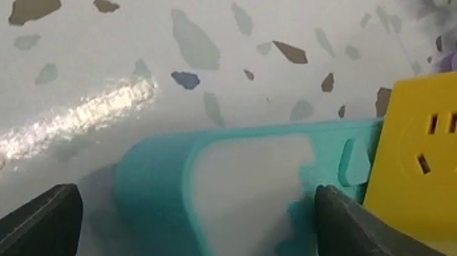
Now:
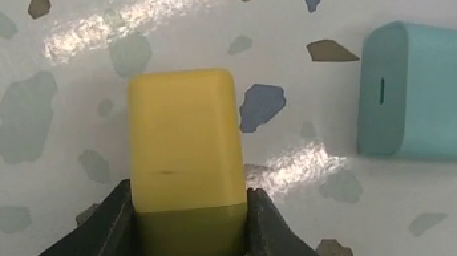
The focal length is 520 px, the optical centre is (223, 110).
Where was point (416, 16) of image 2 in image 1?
out of view
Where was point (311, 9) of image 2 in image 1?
out of view
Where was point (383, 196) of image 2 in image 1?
out of view
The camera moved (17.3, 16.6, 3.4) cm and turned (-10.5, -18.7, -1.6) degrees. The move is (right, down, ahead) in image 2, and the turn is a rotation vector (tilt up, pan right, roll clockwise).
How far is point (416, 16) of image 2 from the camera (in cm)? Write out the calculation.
In image 1: out of view, so can't triangulate
Depth ≈ 18.1 cm
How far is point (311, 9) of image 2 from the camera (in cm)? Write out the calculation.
In image 1: out of view, so can't triangulate
Depth ≈ 17.1 cm
